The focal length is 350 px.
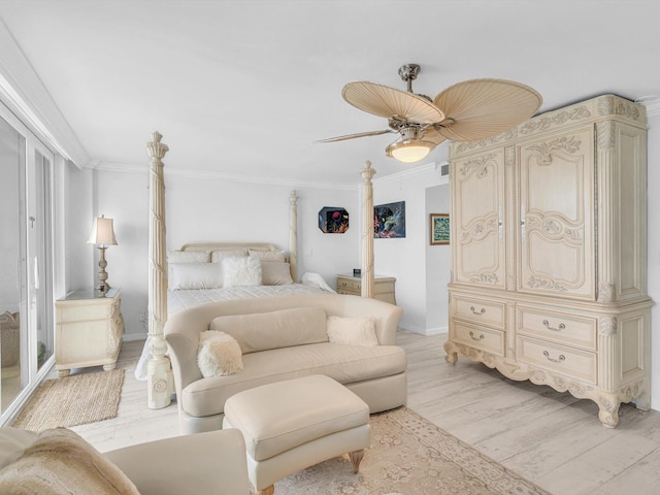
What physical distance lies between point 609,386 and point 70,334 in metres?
4.49

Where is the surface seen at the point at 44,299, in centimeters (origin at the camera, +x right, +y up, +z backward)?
(-281, -51, -346)

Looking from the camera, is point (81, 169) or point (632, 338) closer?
point (632, 338)

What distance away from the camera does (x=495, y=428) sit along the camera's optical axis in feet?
7.83

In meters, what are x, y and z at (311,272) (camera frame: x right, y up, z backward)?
(-0.29, -0.41, -5.66)

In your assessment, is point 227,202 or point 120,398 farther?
point 227,202

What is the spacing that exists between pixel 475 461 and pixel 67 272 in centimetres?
448

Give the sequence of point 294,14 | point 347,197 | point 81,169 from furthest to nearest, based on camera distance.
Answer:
point 347,197 → point 81,169 → point 294,14

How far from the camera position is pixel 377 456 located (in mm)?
2084

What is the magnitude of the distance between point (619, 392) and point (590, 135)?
5.91ft

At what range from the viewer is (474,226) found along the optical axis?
3.37m

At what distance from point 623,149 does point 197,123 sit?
10.9ft

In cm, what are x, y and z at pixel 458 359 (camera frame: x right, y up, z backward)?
(139, -121, -381)

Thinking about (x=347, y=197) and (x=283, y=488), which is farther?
(x=347, y=197)

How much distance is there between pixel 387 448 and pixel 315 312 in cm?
121

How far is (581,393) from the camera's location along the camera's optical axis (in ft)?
8.34

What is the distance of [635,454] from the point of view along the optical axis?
6.86 ft

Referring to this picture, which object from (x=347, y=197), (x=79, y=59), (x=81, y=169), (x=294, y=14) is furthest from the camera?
(x=347, y=197)

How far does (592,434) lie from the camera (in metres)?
2.31

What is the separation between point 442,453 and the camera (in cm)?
211

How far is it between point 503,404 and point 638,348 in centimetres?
107

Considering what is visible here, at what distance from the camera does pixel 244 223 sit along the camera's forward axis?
5.25 meters

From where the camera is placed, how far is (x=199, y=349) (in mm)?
2338
